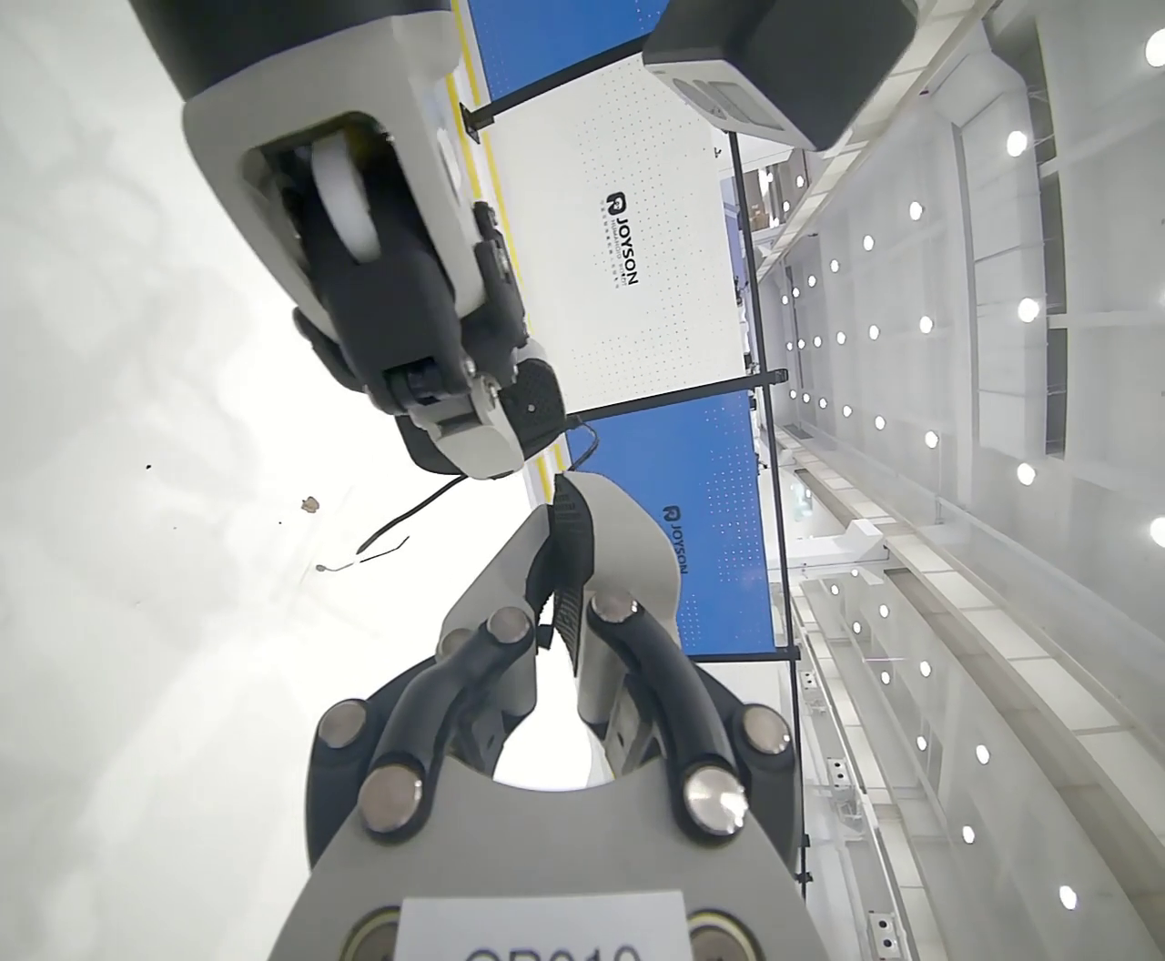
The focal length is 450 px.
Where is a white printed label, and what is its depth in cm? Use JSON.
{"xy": [596, 925], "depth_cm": 4.7}
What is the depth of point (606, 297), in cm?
161.4
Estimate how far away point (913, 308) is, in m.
4.55
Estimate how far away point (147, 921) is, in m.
0.17
